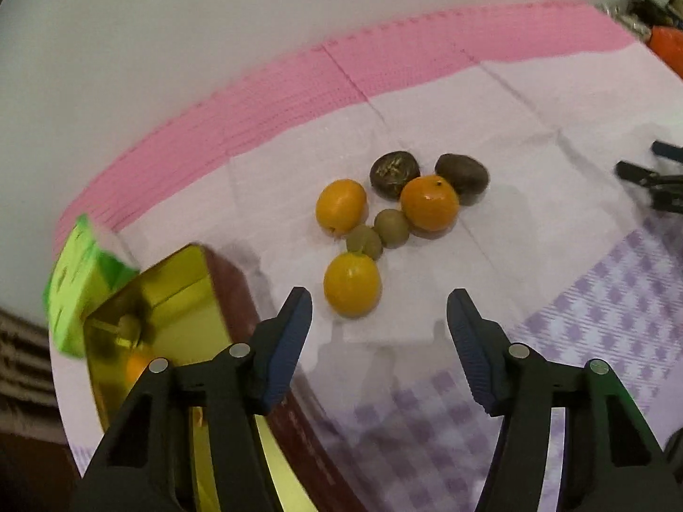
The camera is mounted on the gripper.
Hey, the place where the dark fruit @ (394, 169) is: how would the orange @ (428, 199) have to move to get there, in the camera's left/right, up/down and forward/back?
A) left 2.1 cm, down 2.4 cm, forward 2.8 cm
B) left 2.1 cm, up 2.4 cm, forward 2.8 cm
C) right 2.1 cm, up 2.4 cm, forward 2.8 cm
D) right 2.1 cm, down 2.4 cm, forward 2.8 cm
B

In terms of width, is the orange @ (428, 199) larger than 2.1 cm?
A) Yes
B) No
A

